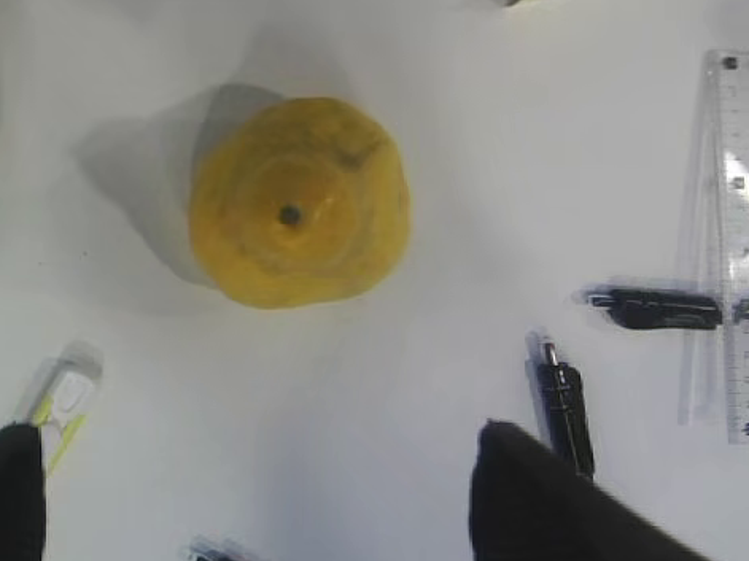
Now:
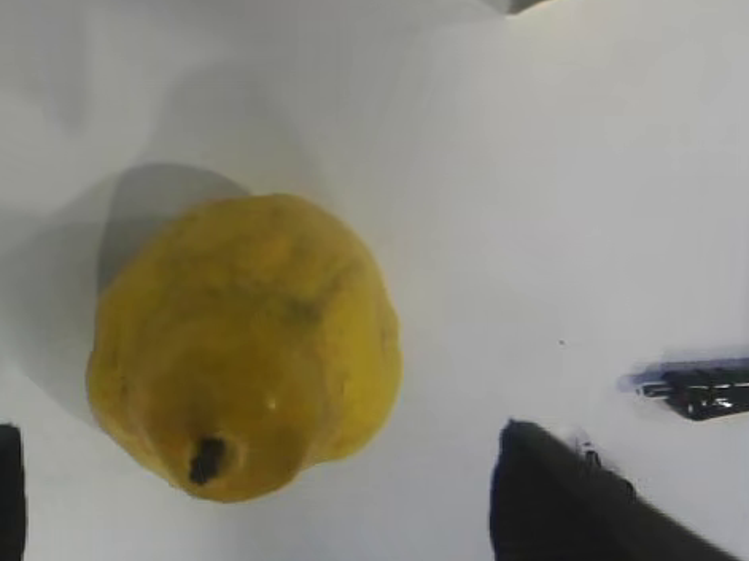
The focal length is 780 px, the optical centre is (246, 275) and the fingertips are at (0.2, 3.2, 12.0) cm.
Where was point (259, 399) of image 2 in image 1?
[322, 193]
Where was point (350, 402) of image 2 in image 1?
[374, 233]
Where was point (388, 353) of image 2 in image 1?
[402, 214]
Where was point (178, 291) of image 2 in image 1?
[265, 145]
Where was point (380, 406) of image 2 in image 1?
[394, 249]
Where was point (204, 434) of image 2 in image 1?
[288, 204]
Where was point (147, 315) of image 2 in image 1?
[243, 157]
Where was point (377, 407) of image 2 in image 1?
[392, 249]
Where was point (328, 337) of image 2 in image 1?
[364, 180]
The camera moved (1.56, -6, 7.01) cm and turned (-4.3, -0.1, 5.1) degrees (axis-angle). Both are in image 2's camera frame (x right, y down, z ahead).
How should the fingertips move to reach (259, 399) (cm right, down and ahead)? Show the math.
In image 1: (322, 193)
Lens distortion: small
Without the rotation = (322, 193) rotated by (4.3, 0.1, -5.1) degrees = (314, 127)
Disparity in y = 127 - 399 = -272 px
Pixels from centre = 127 - 275 = -148 px
Depth = (focal length * move down - pixels from centre * move ahead) / disparity = (780 * (-6) - (-148) * 7.01) / (-272) = (-4680 - (-1037.48)) / (-272) = -3642.52 / (-272) = 13.4 cm
Right of the camera = (x - centre x) * depth / focal length = (259 - 246) * 13.4 / 780 = 0.2 cm
Down from the camera = (y - centre y) * depth / focal length = (399 - 275) * 13.4 / 780 = 2.1 cm
Offset = (right, down, depth) - fingertips = (0.2, 2.1, 13.4) - (0.2, 3.2, 12.0) = (0.0, -1.1, 1.4) cm
If I closed now, would that point be between the fingertips? no
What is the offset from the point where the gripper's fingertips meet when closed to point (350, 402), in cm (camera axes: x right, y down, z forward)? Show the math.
In image 1: (374, 233)
Lens distortion: small
Without the rotation = (374, 233) rotated by (4.3, 0.1, -5.1) degrees = (369, 163)
Disparity in y = 163 - 402 = -239 px
Pixels from centre = 163 - 275 = -112 px
Depth = (focal length * move down - pixels from centre * move ahead) / disparity = (780 * (-6) - (-112) * 7.01) / (-239) = (-4680 - (-785.12)) / (-239) = -3894.88 / (-239) = 16.3 cm
Right of the camera = (x - centre x) * depth / focal length = (350 - 246) * 16.3 / 780 = 2.2 cm
Down from the camera = (y - centre y) * depth / focal length = (402 - 275) * 16.3 / 780 = 2.7 cm
Offset = (right, down, depth) - fingertips = (2.2, 2.7, 16.3) - (0.2, 3.2, 12.0) = (2.0, -0.5, 4.3) cm
If I closed now, would that point be between the fingertips? no
